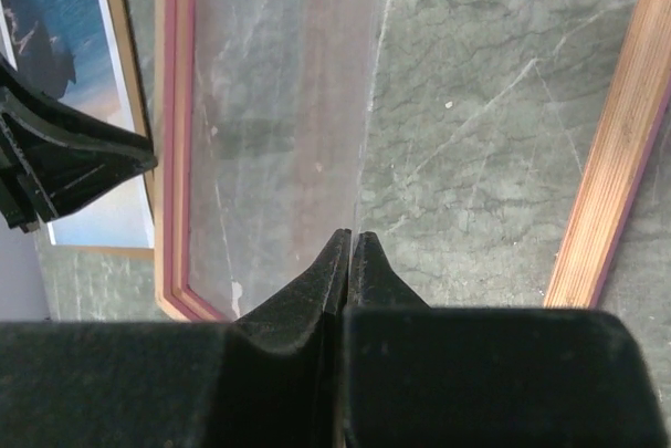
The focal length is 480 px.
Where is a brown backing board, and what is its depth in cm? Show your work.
Location: (583, 243)
Edge pixels: (607, 100), (659, 119)
Apparent size = sqrt((659 - 607)**2 + (119 - 100)**2) = 55 px
Real size ~ 2.0 cm
Depth = focal length * real size / apparent size = 480 * 2.0 / 55 = 17.5 cm
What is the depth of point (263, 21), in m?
0.308
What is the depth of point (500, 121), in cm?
22.0
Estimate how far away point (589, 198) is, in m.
0.192
